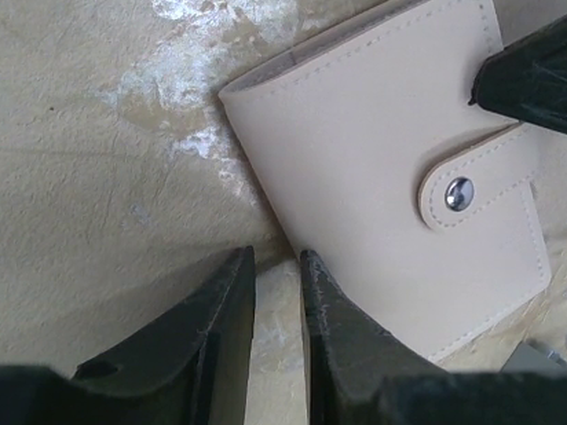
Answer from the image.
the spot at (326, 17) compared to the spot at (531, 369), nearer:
spot at (326, 17)
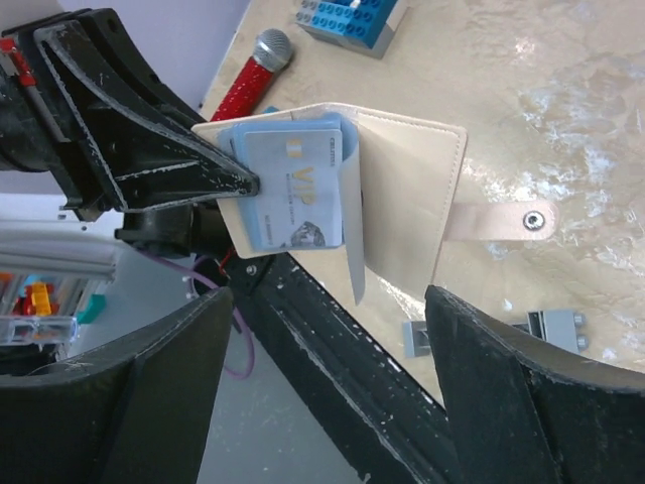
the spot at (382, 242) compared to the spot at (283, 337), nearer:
spot at (382, 242)
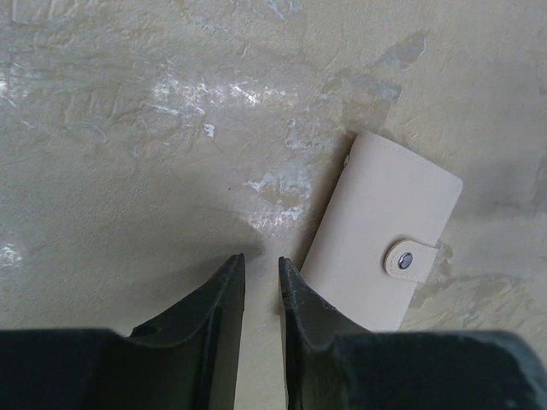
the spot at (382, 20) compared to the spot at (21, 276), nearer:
spot at (21, 276)
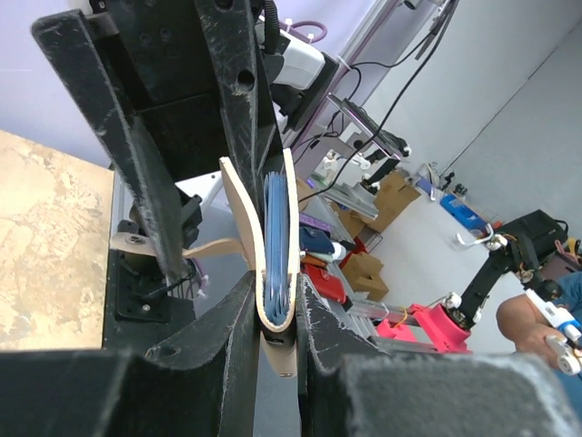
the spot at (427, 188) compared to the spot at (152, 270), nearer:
spot at (152, 270)
